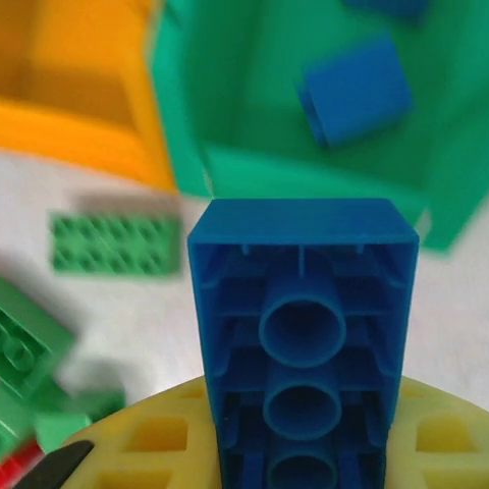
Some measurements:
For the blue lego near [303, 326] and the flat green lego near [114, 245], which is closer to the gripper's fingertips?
blue lego
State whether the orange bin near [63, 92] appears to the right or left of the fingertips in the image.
left
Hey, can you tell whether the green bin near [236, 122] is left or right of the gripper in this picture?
left
